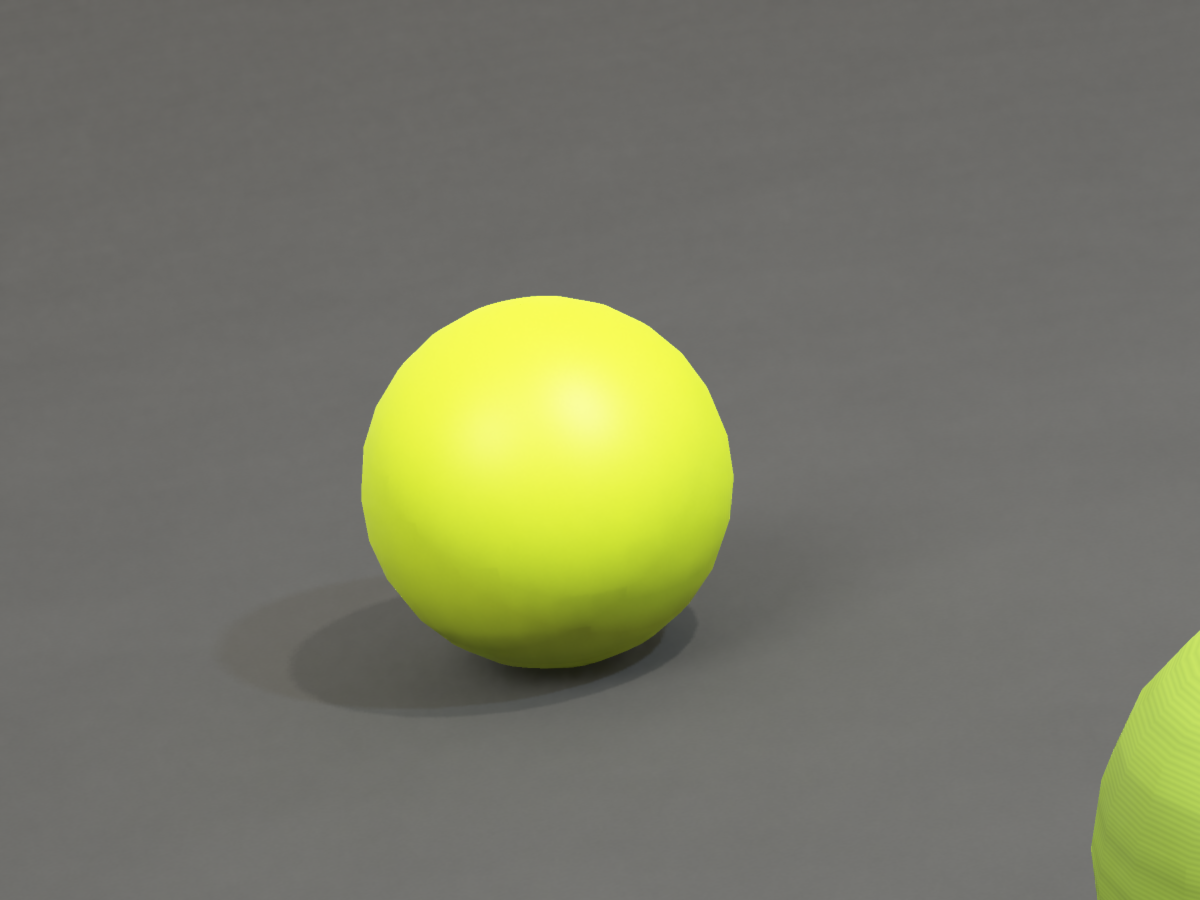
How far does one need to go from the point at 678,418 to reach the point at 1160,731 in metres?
0.196

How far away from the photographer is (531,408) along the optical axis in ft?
1.637

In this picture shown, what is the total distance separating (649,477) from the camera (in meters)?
0.502

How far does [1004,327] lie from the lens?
71.4 centimetres

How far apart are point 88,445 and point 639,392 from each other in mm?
279

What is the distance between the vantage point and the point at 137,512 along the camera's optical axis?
68.0cm

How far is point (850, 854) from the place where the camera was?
0.437m

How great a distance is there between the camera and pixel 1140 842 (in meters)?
0.318

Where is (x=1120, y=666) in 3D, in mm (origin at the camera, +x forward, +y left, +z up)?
(491, -87, -36)

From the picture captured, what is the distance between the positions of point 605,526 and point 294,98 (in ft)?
2.655

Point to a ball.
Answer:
(546, 482)

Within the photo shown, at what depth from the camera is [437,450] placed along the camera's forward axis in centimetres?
50.2

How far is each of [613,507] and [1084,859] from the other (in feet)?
0.370

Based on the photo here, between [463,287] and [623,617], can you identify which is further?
[463,287]

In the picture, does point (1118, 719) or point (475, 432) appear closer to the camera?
point (1118, 719)

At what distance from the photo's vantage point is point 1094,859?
0.334 metres

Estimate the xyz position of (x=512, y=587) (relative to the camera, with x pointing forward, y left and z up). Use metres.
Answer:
(0.502, 0.015, -0.023)

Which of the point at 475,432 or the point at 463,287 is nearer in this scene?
the point at 475,432
